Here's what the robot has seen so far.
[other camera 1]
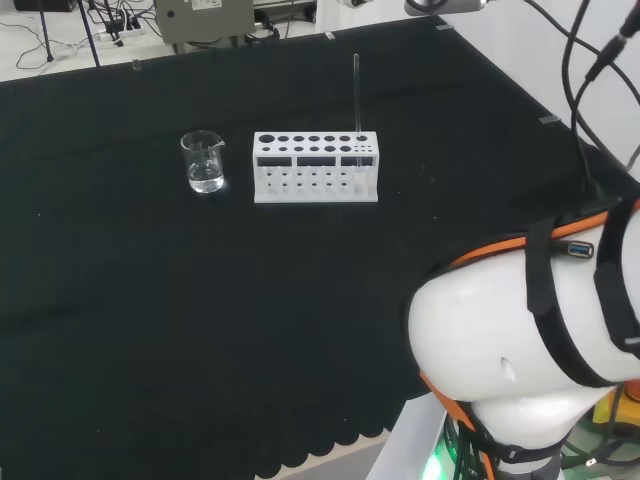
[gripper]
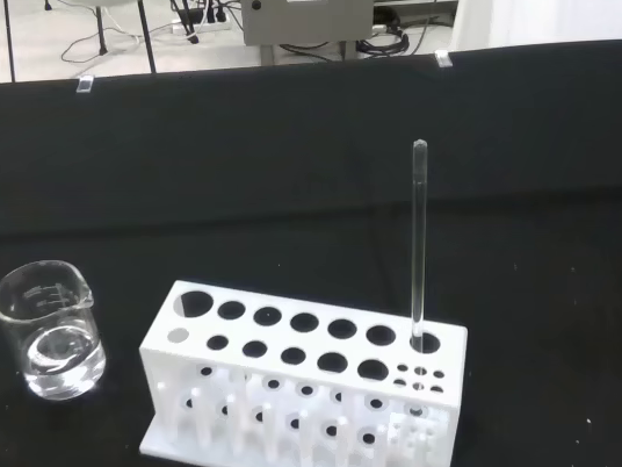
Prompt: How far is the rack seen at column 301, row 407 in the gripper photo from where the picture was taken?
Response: 0.536 metres

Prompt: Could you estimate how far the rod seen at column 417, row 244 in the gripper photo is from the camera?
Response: 0.458 metres

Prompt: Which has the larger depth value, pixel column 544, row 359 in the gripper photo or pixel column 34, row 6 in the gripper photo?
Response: pixel column 34, row 6 in the gripper photo

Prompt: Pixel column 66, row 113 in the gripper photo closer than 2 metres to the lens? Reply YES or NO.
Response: YES

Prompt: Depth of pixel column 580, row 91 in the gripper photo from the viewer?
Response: 0.941 metres

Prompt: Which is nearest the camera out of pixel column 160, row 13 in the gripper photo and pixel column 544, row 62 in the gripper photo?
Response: pixel column 544, row 62 in the gripper photo

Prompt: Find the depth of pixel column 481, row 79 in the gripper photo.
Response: 0.969 metres

